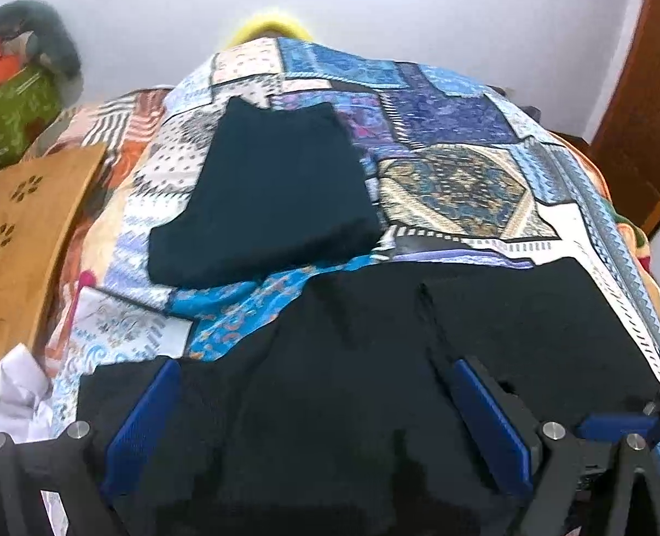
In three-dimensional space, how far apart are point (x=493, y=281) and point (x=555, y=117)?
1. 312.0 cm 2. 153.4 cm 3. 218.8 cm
3. 218.8 cm
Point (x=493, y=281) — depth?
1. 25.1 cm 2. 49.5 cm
1. 25.1 cm
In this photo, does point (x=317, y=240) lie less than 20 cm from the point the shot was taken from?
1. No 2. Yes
1. No
